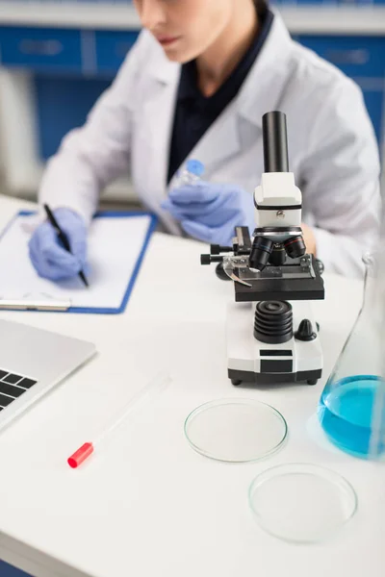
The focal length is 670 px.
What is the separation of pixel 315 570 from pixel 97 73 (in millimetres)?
2809

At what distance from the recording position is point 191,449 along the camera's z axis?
0.72 metres

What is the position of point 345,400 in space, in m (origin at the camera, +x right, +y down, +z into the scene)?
(0.17, 0.12, 0.74)

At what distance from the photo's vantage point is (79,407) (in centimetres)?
79

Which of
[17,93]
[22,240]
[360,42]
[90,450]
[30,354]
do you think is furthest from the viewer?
[17,93]

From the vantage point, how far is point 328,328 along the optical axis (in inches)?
37.3

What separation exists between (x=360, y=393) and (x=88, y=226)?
0.77 meters

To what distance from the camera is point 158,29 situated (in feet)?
4.01

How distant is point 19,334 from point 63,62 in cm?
242

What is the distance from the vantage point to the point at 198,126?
1.48 m

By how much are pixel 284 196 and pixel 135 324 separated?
1.12ft

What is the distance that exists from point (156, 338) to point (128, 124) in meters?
0.84

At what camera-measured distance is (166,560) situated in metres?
0.59

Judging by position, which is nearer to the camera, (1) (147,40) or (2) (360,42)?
(1) (147,40)

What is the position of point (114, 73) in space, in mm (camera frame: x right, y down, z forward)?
(-356, -976, 3055)

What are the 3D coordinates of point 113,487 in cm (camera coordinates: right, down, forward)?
(-8, 20, 67)

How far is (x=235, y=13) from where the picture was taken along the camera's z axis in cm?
137

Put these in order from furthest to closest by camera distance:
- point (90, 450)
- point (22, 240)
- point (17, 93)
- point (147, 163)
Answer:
point (17, 93), point (147, 163), point (22, 240), point (90, 450)

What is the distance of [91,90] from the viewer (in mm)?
3438

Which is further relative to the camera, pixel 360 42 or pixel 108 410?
pixel 360 42

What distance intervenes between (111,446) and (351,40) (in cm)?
249

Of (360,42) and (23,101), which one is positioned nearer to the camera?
(360,42)

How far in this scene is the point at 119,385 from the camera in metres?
0.83
